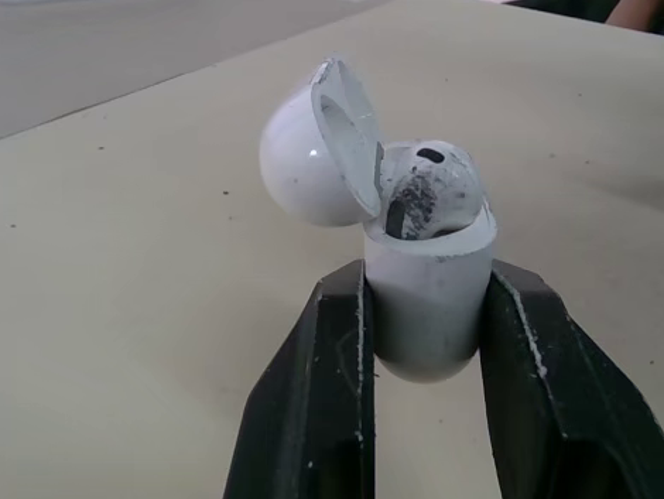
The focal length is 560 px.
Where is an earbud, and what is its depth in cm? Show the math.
Position in the image: (437, 200)
Edges: (435, 142), (435, 236)
Size in the image = 236 − 142 = 94 px
True size ≈ 1.4 cm
Distance = focal length × true size / size in the image = 560 × 1.4 / 94 = 8.3 cm
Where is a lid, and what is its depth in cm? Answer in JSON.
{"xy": [319, 144], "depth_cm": 7.1}
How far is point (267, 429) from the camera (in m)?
0.063
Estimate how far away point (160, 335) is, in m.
0.165
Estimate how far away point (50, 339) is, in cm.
16.0
